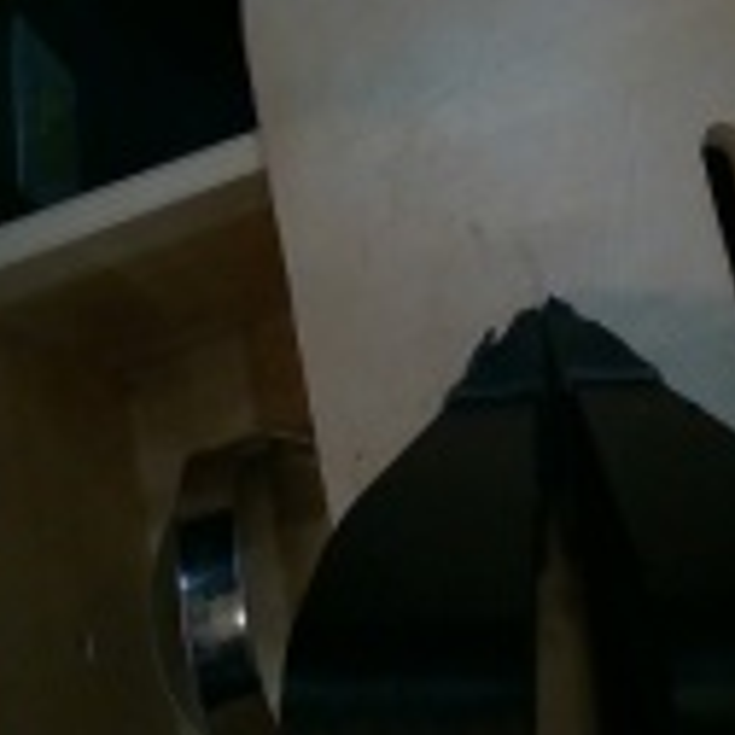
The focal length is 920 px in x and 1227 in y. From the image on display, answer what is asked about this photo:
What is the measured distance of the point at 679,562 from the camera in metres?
0.078

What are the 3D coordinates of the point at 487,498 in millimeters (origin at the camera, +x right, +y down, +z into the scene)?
(12, 10, 92)

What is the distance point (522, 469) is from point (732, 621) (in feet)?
0.099

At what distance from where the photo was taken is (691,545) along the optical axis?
8.0 cm

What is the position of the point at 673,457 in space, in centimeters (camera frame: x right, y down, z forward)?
(3.3, 0.7, 9.5)

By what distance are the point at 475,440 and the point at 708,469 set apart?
0.086ft

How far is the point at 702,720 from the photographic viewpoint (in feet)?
0.228

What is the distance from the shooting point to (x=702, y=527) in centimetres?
8.2

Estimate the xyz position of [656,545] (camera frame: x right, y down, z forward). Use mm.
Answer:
(26, 12, 82)

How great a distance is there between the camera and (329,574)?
8.3 centimetres

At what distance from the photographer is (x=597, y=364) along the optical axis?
0.394ft

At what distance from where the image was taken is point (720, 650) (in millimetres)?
70

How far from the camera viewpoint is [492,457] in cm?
10.0

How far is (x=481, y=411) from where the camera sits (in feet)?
0.364
